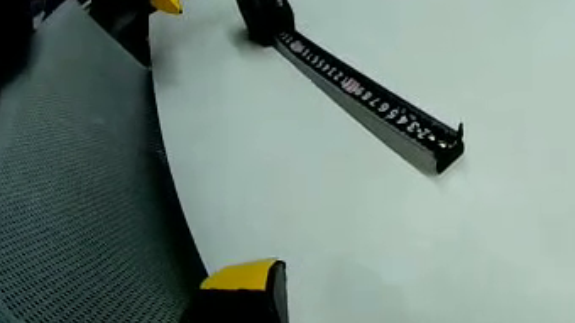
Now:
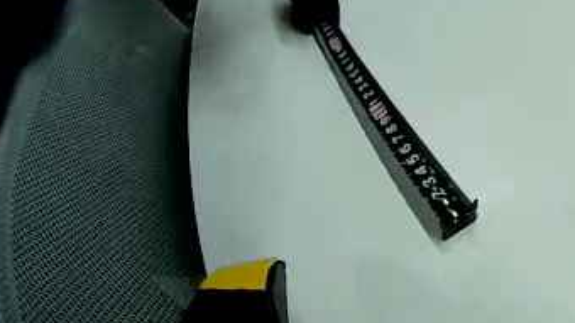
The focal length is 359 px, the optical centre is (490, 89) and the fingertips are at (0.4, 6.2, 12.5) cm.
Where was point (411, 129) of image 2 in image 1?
[387, 90]
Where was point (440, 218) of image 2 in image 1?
[432, 151]
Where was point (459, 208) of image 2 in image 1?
[446, 139]
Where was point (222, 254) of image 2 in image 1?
[215, 244]
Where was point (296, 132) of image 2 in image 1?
[274, 122]
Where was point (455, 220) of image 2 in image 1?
[445, 150]
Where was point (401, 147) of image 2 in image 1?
[380, 107]
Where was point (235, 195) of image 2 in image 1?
[222, 186]
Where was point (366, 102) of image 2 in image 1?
[337, 82]
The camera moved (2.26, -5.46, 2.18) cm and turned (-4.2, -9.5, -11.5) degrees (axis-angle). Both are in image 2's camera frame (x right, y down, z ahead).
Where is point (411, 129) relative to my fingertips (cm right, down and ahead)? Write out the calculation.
In image 1: (387, 90)
Lens distortion: small
Corrected for the turn = (387, 90) rotated by (4.2, 9.5, 11.5) degrees = (453, 50)
Disparity in y = 50 - 129 = -79 px
Pixels from centre = 50 - 89 = -39 px
Depth = (focal length · move down - pixels from centre · move ahead) / disparity = (359 · (-5.46) - (-39) · 2.18) / (-79) = (-1960.14 - (-85.02)) / (-79) = -1875.12 / (-79) = 23.7 cm
Right of the camera = (x - centre x) · depth / focal length = (411 - 490) · 23.7 / 359 = -5.2 cm
Down from the camera = (y - centre y) · depth / focal length = (129 - 89) · 23.7 / 359 = 2.6 cm
Offset = (right, down, depth) - fingertips = (-5.2, 2.6, 23.7) - (0.4, 6.2, 12.5) = (-5.6, -3.6, 11.2) cm
Between the fingers? no
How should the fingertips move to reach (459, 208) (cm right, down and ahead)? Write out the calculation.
In image 1: (446, 139)
Lens distortion: small
Corrected for the turn = (446, 139) rotated by (4.2, 9.5, 11.5) degrees = (499, 109)
Disparity in y = 109 - 208 = -99 px
Pixels from centre = 109 - 89 = 20 px
Depth = (focal length · move down - pixels from centre · move ahead) / disparity = (359 · (-5.46) - 20 · 2.18) / (-99) = (-1960.14 - 43.6) / (-99) = -2003.74 / (-99) = 20.2 cm
Right of the camera ≈ -1.8 cm
Down from the camera ≈ 7.0 cm
Offset = (right, down, depth) - fingertips = (-1.8, 7.0, 20.2) - (0.4, 6.2, 12.5) = (-2.2, 0.8, 7.7) cm
Between the fingers? no
